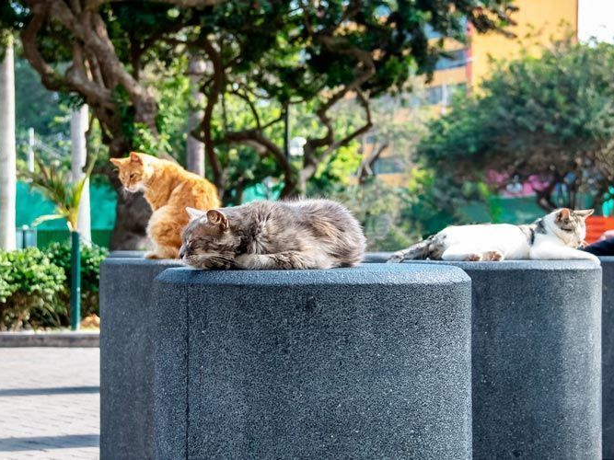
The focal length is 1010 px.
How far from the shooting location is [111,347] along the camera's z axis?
5.54m

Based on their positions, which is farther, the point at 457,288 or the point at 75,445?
the point at 75,445

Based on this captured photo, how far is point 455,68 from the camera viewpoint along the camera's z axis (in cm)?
6237

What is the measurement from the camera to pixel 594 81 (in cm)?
3406

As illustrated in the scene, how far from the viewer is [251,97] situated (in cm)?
3396

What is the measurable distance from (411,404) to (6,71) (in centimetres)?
1877

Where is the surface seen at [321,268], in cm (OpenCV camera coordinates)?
(5, 14, 360)

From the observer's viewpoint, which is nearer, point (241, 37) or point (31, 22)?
point (31, 22)

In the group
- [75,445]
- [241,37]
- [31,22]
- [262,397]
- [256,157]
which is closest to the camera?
[262,397]

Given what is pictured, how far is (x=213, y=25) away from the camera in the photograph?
18.8m

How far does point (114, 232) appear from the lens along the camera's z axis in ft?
56.0

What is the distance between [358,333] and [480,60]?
53.3 metres

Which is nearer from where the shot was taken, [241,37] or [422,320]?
[422,320]

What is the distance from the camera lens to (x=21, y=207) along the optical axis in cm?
3331

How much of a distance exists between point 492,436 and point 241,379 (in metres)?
2.02

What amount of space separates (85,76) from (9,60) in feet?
12.8

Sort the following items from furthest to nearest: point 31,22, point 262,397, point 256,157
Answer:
point 256,157 > point 31,22 > point 262,397

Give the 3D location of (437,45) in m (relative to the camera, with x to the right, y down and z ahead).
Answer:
(2.80, -3.96, 21.74)

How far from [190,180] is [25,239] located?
27.4 metres

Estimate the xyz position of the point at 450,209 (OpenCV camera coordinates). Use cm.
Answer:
(575, -83, 4061)

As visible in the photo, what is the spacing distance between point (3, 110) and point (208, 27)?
4.55 meters

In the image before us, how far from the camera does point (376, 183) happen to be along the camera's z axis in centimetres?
4445

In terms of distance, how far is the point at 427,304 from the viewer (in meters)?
3.22
